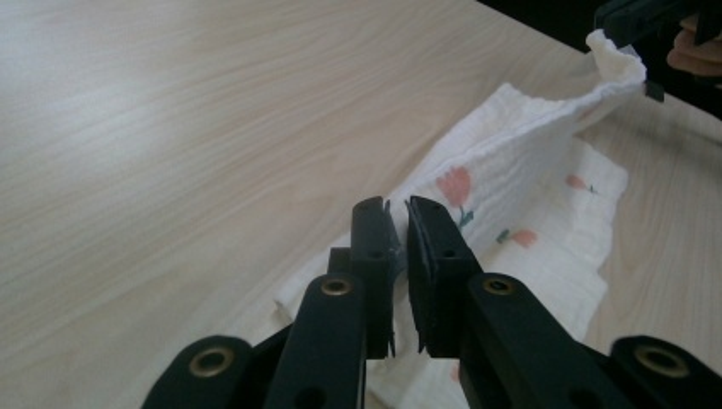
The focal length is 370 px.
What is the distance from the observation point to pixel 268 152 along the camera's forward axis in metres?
0.231

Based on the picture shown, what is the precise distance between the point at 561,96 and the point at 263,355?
0.400 metres

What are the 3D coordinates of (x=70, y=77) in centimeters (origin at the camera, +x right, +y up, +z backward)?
(-18.8, 8.2, -23.7)

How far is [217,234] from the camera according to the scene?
0.187 metres

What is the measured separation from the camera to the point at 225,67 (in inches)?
11.01

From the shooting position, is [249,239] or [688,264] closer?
[249,239]

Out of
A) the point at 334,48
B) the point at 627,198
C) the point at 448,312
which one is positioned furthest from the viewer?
the point at 334,48

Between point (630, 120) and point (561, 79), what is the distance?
0.080 meters

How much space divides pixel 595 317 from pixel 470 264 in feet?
0.589

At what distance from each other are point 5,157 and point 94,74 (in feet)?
0.274

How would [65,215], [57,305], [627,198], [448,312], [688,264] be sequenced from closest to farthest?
[448,312]
[57,305]
[65,215]
[688,264]
[627,198]

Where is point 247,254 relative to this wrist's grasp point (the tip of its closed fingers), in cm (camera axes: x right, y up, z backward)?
(-6.6, -1.7, -7.0)

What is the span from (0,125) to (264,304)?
0.180m

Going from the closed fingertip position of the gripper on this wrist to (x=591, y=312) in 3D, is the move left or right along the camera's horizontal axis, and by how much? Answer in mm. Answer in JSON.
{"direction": "right", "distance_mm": 120}

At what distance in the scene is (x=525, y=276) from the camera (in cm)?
21.2

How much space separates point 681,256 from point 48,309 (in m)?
0.361

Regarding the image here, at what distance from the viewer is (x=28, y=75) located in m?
0.230

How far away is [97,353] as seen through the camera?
14.2 cm

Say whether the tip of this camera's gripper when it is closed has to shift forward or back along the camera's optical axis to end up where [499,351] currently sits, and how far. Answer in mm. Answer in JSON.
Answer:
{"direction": "back", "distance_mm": 60}

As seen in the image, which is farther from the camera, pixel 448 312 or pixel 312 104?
pixel 312 104

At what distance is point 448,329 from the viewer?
7.3 cm

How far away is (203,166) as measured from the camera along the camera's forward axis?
0.213m

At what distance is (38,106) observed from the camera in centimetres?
21.5

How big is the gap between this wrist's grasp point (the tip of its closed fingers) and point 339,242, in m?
0.087

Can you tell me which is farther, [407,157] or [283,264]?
[407,157]

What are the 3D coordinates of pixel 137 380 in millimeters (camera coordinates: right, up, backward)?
(-85, -67, -139)

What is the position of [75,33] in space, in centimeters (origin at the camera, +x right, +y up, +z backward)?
(-20.8, 12.5, -26.8)
